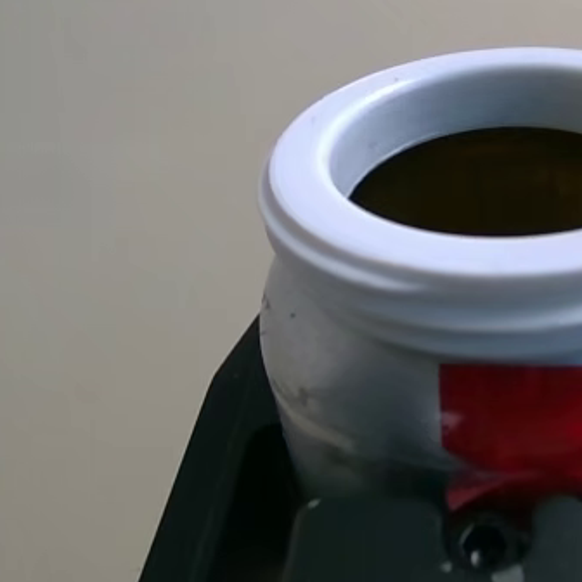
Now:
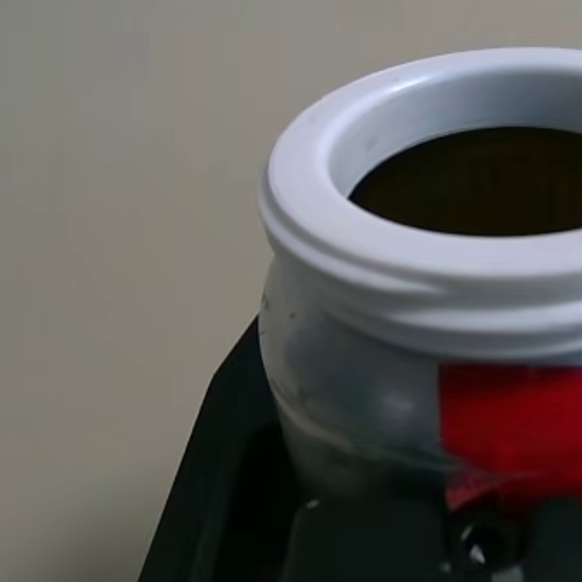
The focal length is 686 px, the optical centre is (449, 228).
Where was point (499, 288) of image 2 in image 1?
moved
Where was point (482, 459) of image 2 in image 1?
moved
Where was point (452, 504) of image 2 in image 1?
on the gripper
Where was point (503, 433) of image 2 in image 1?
moved
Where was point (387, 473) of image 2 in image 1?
on the gripper
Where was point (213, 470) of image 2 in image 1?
on the gripper
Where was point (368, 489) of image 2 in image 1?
on the gripper
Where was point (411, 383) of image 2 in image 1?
moved
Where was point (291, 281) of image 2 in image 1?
on the gripper
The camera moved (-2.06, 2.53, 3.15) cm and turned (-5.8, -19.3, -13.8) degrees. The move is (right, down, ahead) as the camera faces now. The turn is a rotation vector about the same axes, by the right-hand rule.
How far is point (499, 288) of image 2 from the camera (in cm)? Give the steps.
Same point in image 1: it moved, so can't triangulate
Depth ≈ 6.4 cm
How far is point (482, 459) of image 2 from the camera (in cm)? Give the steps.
Same point in image 1: it moved, so can't triangulate
Depth ≈ 6.5 cm
